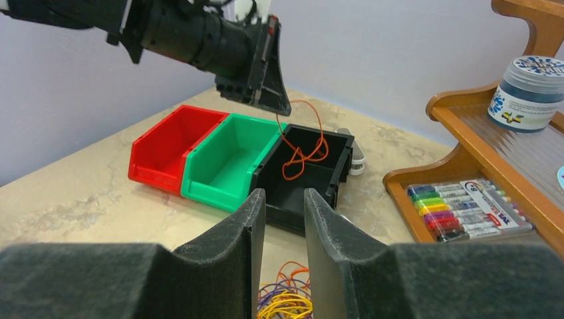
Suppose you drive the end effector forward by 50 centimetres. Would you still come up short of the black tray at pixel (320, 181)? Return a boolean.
False
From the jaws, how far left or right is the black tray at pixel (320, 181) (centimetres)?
right 6.0
